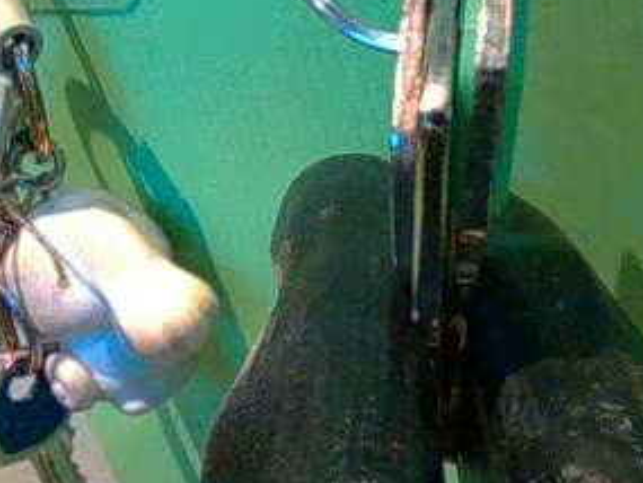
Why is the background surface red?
The background surface isn't red; it is green.
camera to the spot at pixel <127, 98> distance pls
14.8 cm.
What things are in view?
A pale figurine keychain, a key with a dark head, metal rings and dark gripper fingers are in view against a green surface.
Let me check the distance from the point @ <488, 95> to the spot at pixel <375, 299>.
1.9 cm.
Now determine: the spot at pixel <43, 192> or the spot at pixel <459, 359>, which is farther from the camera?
The spot at pixel <43, 192>.
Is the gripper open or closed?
The gripper looks closed, with its dark fingers around a shiny metal ring.
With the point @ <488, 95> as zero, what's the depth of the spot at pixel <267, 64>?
5.3 cm.
